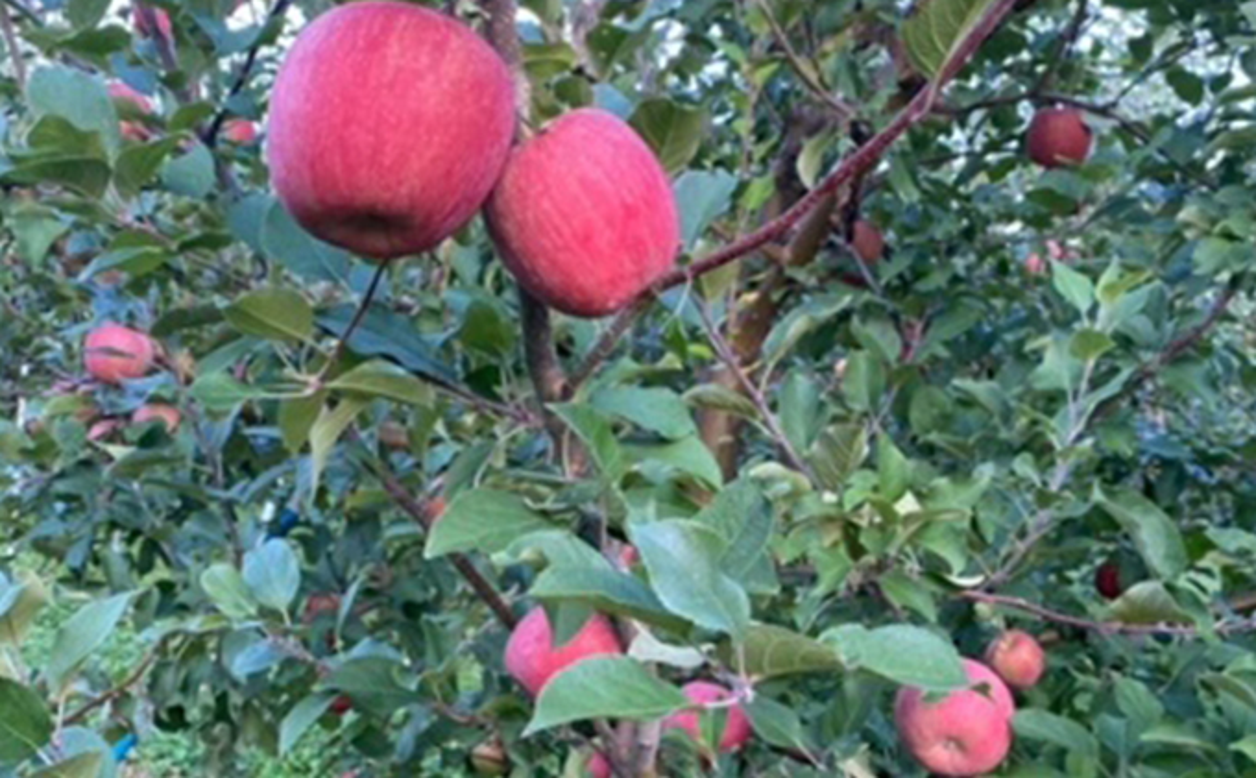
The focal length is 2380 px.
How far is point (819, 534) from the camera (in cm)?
114.0
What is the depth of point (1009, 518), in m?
1.285
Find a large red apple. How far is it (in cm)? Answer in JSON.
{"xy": [586, 215], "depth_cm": 92.7}
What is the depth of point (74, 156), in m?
1.032
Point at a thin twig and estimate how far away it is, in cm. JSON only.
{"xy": [752, 392], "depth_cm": 124.0}
